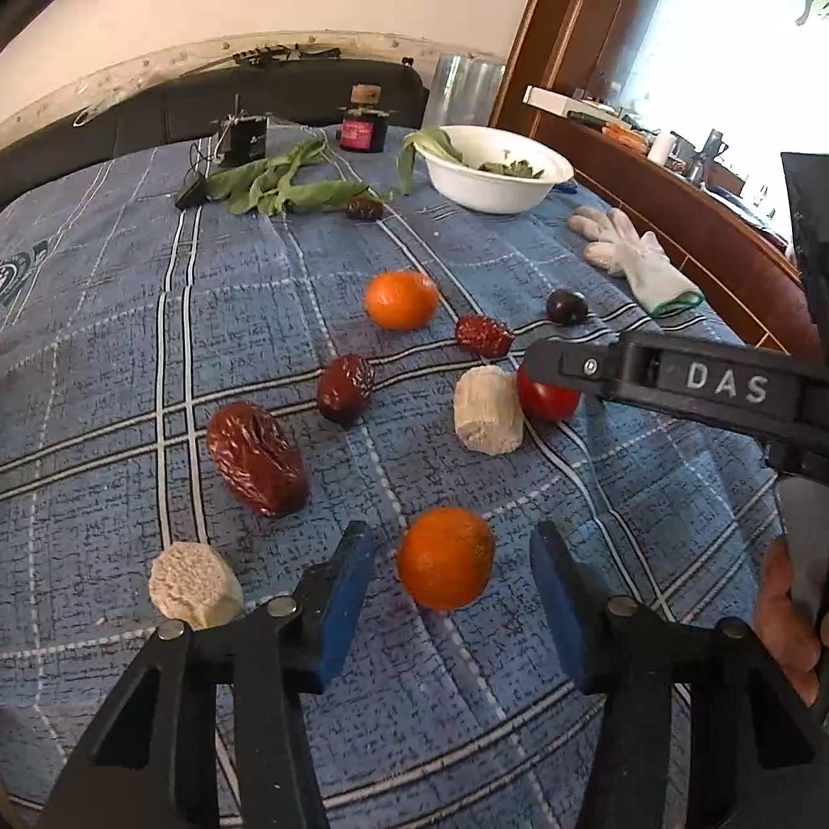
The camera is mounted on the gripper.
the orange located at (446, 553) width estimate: 27mm
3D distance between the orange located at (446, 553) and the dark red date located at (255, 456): 66mm
